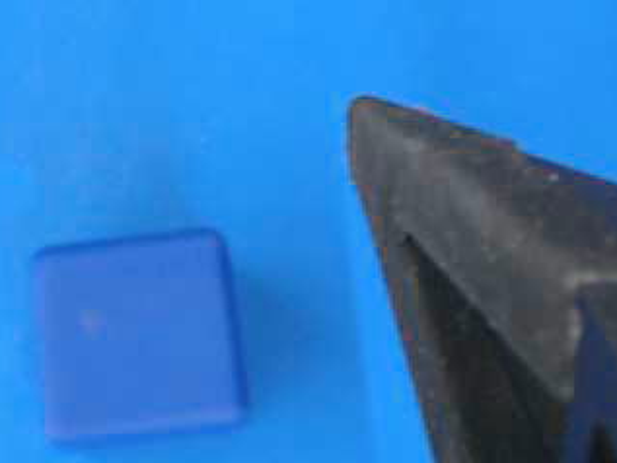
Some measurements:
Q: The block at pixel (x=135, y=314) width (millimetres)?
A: about 39 mm
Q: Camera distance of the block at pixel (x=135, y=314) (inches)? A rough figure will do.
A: about 10 in
